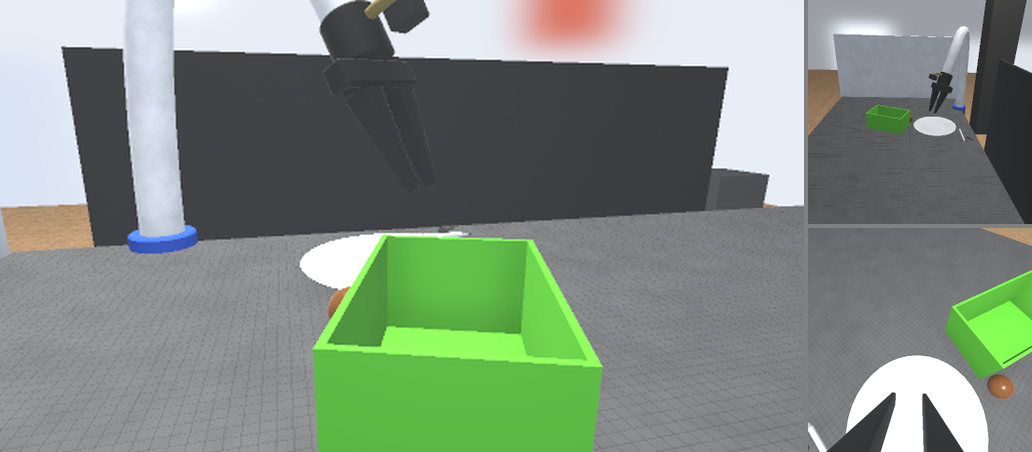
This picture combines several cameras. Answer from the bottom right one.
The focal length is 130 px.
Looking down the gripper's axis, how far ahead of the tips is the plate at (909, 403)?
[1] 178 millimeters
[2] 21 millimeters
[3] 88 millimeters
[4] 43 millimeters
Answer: 3
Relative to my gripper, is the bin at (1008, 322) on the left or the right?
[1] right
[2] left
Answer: 1
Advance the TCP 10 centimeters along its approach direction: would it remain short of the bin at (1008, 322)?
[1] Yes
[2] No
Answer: 1
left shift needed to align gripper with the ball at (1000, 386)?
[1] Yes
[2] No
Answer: 2
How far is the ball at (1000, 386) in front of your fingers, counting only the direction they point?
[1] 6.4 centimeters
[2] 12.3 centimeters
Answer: 1
